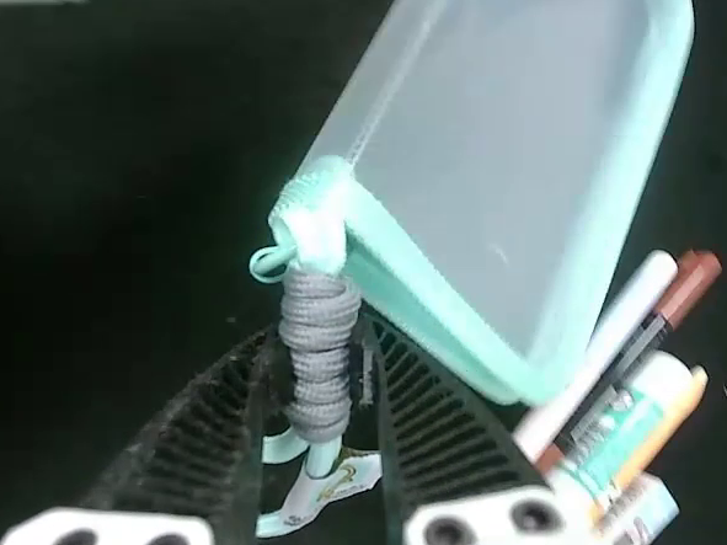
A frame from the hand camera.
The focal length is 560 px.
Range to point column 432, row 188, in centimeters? Estimated at 21.8 centimeters.
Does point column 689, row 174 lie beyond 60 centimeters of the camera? nope
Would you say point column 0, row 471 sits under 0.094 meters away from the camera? nope
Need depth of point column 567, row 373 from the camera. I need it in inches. Close to 9.0 inches.
